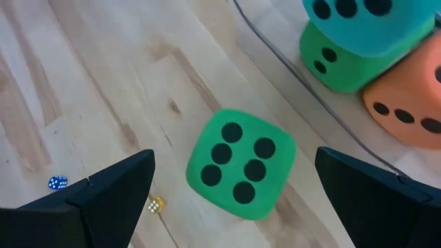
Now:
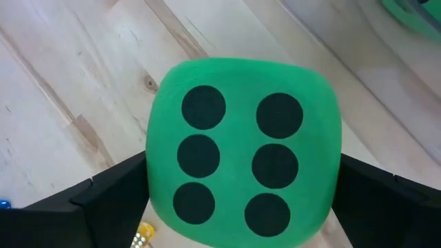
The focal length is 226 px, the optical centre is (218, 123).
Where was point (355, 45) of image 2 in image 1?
[298, 95]
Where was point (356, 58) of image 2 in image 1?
[298, 102]
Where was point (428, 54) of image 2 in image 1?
[338, 103]
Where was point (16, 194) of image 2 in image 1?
[72, 174]
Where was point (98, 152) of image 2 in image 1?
[133, 148]
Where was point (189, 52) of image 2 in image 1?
[200, 91]
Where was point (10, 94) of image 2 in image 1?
[83, 107]
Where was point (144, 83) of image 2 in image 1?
[170, 107]
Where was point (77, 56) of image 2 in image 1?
[131, 87]
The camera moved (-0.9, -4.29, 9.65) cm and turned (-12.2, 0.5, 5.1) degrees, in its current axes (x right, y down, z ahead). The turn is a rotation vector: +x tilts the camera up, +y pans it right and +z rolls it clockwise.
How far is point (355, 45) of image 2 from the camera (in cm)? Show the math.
In image 1: (298, 95)
Lens distortion: small
Without the rotation = (298, 95) rotated by (12.2, -0.5, -5.1) degrees = (295, 37)
Shift in x = 295 - 355 = -60 px
Pixels from centre = 295 - 218 = 77 px
Depth = (focal length * move right - pixels from centre * move ahead) / shift = (226 * (-0.9) - 77 * 9.65) / (-60) = (-203.4 - 743.05) / (-60) = -946.45 / (-60) = 15.8 cm
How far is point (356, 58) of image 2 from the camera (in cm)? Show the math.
In image 1: (298, 102)
Lens distortion: small
Without the rotation = (298, 102) rotated by (12.2, -0.5, -5.1) degrees = (295, 44)
Shift in x = 295 - 356 = -61 px
Pixels from centre = 295 - 218 = 77 px
Depth = (focal length * move right - pixels from centre * move ahead) / shift = (226 * (-0.9) - 77 * 9.65) / (-61) = (-203.4 - 743.05) / (-61) = -946.45 / (-61) = 15.5 cm
